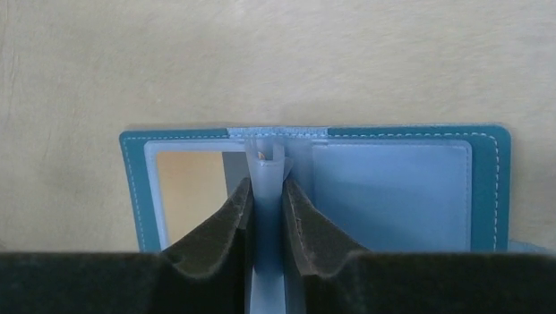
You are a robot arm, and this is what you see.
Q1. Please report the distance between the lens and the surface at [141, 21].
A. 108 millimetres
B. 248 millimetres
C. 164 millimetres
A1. C

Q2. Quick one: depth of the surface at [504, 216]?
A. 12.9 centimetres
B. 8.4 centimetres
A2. A

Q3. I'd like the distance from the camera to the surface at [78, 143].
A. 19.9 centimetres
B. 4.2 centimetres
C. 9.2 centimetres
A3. A

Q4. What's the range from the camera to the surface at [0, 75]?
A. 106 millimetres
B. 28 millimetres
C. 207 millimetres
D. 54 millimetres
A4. C

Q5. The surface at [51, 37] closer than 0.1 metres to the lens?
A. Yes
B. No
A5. B

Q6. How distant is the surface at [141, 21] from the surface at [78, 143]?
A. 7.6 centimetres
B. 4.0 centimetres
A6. A

